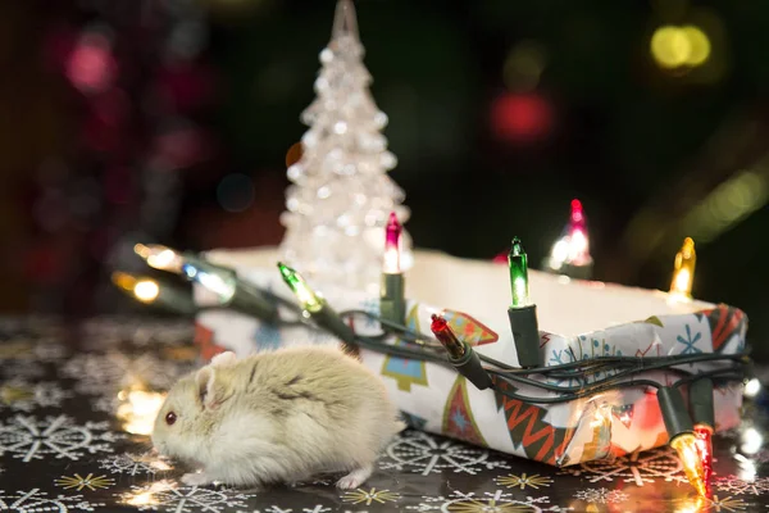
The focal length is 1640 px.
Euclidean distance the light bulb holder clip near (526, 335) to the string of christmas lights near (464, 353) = 0.8 inches.
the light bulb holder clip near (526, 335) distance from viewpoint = 21.4 inches.
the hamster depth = 21.3 inches.
